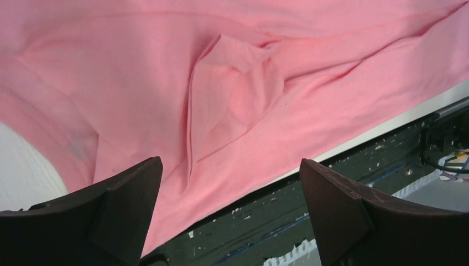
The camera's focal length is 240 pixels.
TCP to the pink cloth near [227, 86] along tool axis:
100 mm
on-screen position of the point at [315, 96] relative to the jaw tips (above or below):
above
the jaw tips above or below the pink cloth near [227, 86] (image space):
below
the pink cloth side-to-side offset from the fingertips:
left by 4 mm
